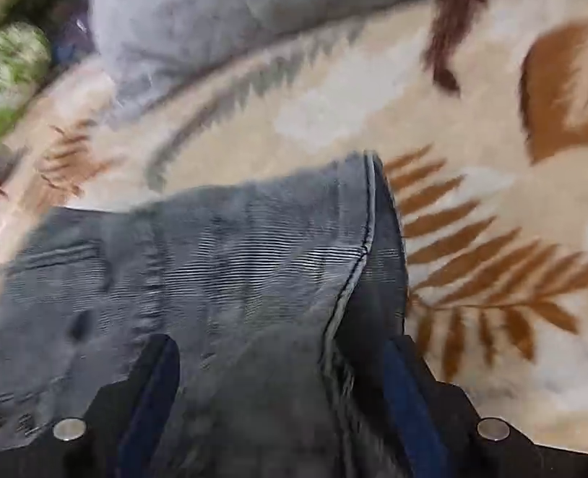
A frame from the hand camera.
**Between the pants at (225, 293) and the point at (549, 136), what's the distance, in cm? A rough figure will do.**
around 19 cm

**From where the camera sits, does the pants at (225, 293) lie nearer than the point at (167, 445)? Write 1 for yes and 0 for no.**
0

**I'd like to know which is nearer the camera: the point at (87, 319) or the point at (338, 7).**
the point at (87, 319)

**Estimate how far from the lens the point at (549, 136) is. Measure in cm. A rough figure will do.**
around 22 cm

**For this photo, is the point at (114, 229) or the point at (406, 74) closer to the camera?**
the point at (114, 229)

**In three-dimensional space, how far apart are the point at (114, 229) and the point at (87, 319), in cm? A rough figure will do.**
around 5 cm

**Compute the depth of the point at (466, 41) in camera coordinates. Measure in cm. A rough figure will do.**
around 28 cm

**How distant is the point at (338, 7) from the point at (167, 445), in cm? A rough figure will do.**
around 34 cm

